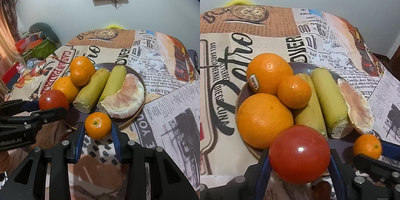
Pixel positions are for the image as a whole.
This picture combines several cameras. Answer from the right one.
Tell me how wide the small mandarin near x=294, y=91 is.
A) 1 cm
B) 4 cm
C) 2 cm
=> B) 4 cm
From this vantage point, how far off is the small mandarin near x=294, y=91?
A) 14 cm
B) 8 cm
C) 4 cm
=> A) 14 cm
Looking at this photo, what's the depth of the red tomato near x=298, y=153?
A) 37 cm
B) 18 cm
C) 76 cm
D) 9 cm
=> D) 9 cm
